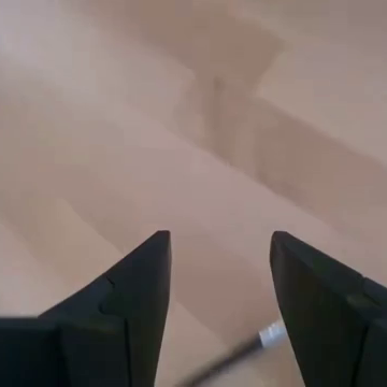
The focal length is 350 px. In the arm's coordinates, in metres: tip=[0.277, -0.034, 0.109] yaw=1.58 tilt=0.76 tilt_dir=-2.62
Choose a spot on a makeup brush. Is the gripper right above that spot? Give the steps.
Makeup brush: pixel (262, 339)
Spot straight below the gripper: (287, 271)
Gap right in the image: about -0.017 m
Gap up in the image: about -0.038 m
Image right, in the arm's axes = (cos(yaw), sin(yaw)) = (cos(1.58), sin(1.58)) = (-0.009, 1.000)
Image up, in the arm's axes = (-sin(yaw), cos(yaw)) = (-1.000, -0.009)
Move = gap right * image right + gap up * image up = -0.017 * (-0.009, 1.000) + (-0.038) * (-1.000, -0.009) = (0.038, -0.017) m
Goal = tip + move = (0.277, -0.034) + (0.038, -0.017) = (0.315, -0.051) m
Distance to move = sqrt(0.038^2 + (-0.017)^2) = 0.042 m
Lined up (within 0.02 m)? 0.042 >= 0.02, so no
